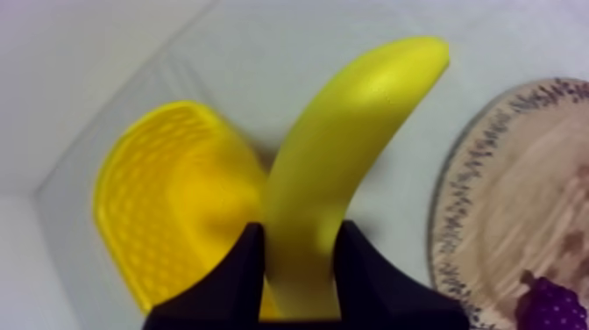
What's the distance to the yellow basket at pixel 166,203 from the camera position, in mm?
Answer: About 397 millimetres.
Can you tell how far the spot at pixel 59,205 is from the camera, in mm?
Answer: About 487 millimetres.
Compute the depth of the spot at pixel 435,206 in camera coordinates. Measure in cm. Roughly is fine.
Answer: About 33 centimetres.
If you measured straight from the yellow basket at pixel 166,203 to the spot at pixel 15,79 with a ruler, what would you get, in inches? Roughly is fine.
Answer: About 10 inches.
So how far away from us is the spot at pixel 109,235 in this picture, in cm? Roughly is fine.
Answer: About 32 centimetres.
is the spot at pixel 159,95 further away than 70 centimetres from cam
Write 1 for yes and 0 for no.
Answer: 0
